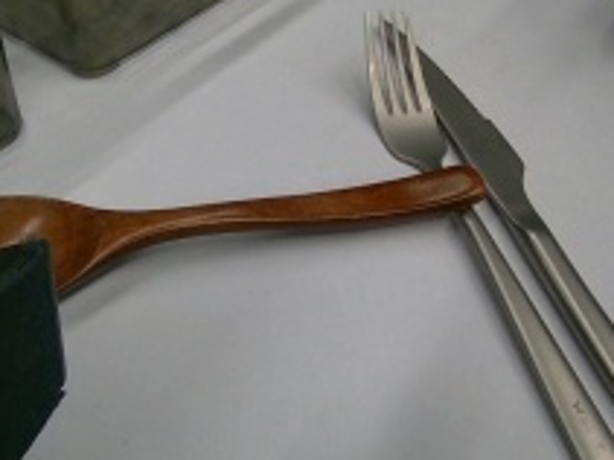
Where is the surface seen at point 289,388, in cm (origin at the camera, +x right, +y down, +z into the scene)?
(-0.5, 4.1, 16.5)

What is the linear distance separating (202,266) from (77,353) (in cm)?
4.2

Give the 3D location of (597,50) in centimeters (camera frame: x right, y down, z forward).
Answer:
(13.4, -8.2, 28.7)

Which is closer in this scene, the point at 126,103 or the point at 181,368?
the point at 181,368

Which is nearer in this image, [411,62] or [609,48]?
[411,62]

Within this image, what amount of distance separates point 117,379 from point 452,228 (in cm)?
11.3

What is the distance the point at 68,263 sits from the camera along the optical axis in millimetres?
171

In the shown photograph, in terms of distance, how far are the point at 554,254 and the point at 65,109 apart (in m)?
0.173

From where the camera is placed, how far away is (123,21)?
0.232m

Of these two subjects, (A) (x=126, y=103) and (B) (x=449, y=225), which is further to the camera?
(A) (x=126, y=103)

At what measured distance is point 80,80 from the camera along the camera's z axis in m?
0.235

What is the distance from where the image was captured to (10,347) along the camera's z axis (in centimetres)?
7.3

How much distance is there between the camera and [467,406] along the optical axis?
0.167 metres

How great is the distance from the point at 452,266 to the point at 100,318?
0.344 ft

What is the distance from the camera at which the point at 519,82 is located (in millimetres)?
264

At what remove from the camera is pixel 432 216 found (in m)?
0.209

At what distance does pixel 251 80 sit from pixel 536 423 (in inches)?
6.23

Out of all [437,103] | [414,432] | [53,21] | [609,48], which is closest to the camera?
[414,432]

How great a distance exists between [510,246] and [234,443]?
10.7 cm

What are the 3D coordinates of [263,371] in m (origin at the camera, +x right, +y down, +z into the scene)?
(-0.012, 0.037, 0.167)

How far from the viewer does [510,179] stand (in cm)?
21.8

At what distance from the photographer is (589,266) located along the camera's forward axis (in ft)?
0.664

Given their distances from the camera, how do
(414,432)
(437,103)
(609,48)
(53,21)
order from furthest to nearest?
1. (609,48)
2. (437,103)
3. (53,21)
4. (414,432)
